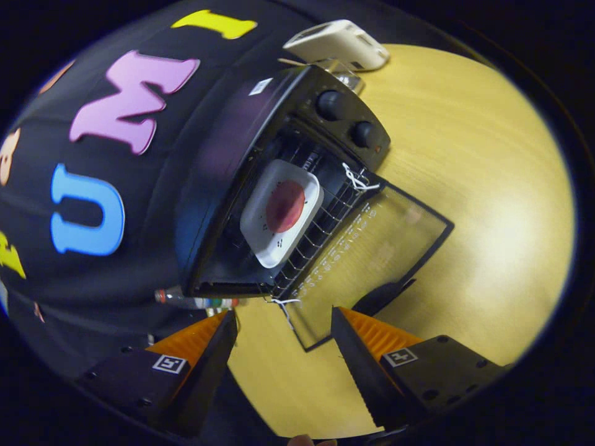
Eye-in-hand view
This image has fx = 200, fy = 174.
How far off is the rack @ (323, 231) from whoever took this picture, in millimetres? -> About 278 millimetres.
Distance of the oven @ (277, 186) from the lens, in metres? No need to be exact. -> About 0.30 metres.
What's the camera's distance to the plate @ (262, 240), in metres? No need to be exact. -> 0.30 metres from the camera.
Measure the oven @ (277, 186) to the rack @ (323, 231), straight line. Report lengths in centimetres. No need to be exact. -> I'd say 10 centimetres.
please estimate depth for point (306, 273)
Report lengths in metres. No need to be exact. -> Maybe 0.33 metres.
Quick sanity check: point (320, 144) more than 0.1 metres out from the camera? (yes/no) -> Yes
